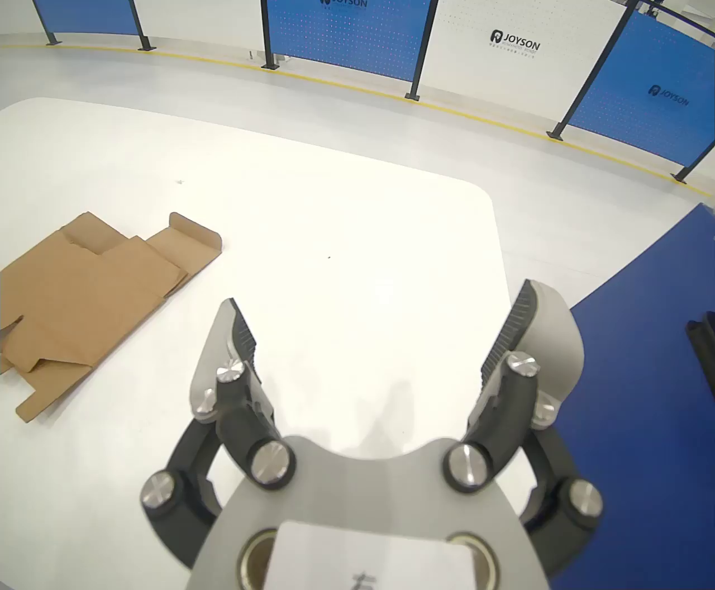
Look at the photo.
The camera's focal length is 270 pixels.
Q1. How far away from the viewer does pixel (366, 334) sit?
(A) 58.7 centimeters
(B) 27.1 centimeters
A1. B

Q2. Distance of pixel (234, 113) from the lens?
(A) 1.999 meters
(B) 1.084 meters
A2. A

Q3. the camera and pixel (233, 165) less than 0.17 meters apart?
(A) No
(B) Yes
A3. A

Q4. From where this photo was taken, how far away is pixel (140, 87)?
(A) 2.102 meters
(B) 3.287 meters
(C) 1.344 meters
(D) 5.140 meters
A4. A

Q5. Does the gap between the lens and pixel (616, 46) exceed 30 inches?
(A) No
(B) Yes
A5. B

